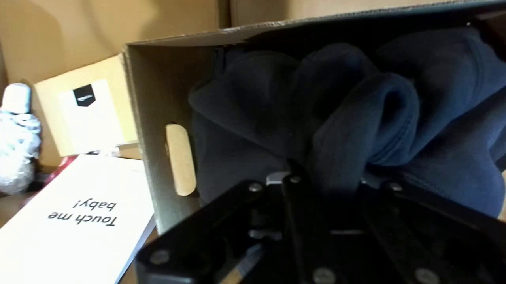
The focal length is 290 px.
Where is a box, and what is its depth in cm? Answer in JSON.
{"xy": [83, 96], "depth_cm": 58.5}
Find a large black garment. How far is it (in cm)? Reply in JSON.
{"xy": [362, 118], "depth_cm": 12.5}
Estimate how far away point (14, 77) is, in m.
0.664
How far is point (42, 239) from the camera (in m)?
0.459
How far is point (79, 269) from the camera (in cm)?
41.6
